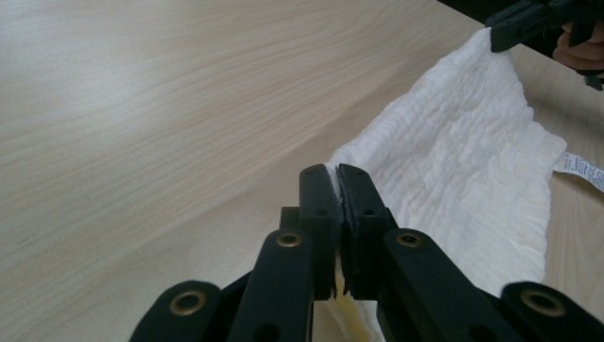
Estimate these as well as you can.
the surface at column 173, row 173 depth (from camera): 17.6 centimeters
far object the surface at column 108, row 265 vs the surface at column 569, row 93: the surface at column 569, row 93
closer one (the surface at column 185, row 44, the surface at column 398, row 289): the surface at column 398, row 289
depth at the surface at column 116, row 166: 17.0 centimeters
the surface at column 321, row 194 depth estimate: 8.8 centimeters
